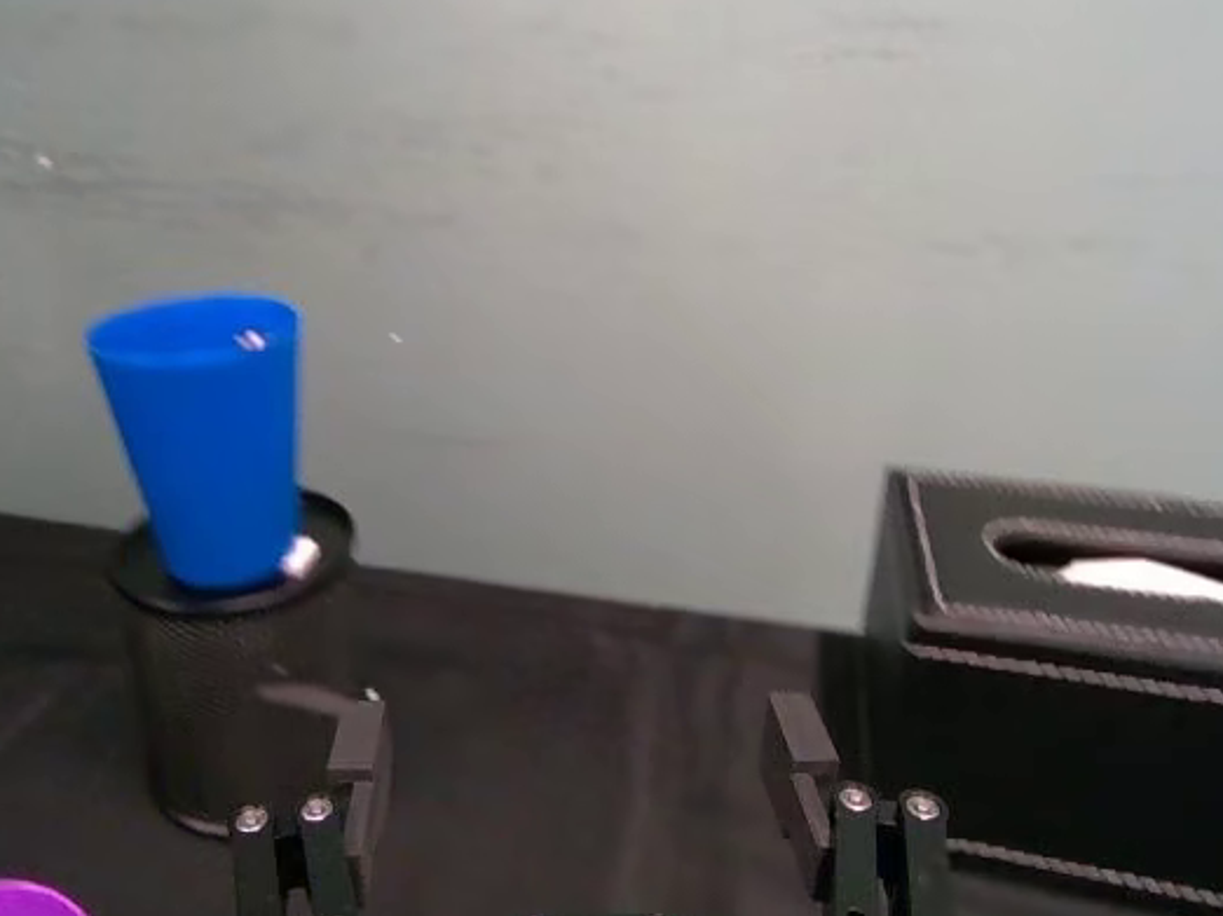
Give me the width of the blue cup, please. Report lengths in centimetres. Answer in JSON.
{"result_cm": 5}
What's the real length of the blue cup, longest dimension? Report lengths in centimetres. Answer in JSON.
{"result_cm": 10}
